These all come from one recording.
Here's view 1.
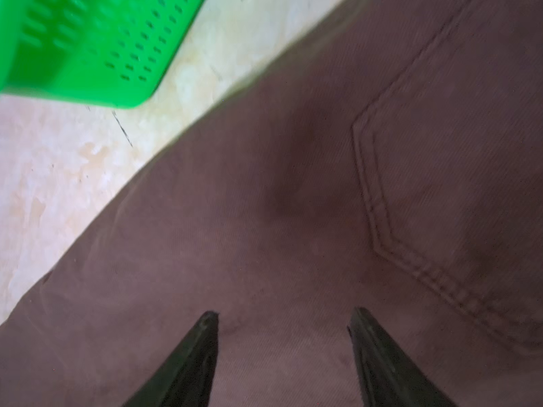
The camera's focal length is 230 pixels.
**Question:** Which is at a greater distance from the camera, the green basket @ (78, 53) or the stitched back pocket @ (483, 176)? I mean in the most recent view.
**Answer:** The green basket

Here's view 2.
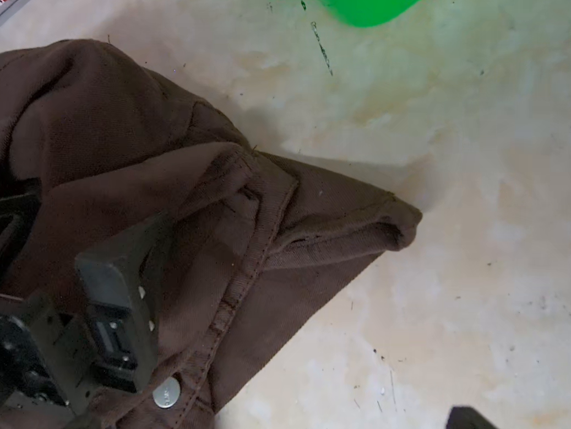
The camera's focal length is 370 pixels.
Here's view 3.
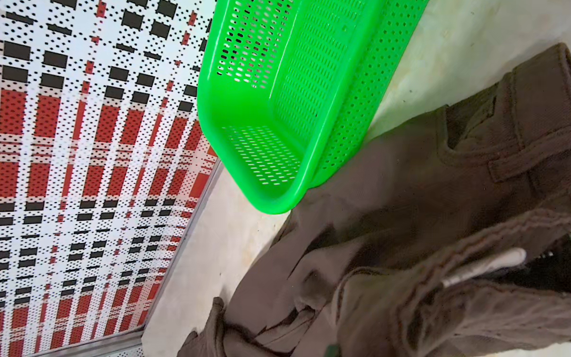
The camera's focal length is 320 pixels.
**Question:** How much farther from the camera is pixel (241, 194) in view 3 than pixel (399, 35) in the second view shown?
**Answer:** 32.1 cm

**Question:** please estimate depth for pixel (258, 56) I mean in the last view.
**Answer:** 47.7 cm

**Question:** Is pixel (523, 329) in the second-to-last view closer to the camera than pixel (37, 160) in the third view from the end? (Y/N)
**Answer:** Y

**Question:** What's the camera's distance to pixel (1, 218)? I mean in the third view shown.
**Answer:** 60.3 cm

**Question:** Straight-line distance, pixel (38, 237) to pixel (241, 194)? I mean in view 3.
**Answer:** 36.8 cm

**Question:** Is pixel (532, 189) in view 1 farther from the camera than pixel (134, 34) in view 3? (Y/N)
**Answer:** N

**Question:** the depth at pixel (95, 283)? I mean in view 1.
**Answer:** 21.2 cm

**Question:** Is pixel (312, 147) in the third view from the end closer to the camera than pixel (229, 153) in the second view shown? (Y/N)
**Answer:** Y

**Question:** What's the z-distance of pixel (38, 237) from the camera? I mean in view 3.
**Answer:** 65.6 cm

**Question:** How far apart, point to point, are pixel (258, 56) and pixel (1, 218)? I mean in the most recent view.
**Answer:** 47.4 cm

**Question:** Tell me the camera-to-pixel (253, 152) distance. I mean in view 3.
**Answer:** 42.2 cm

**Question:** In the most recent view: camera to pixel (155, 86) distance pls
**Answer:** 55.8 cm

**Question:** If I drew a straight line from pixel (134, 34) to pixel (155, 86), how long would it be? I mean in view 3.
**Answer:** 8.0 cm

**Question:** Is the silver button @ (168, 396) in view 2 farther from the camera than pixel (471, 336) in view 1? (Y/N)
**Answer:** Y

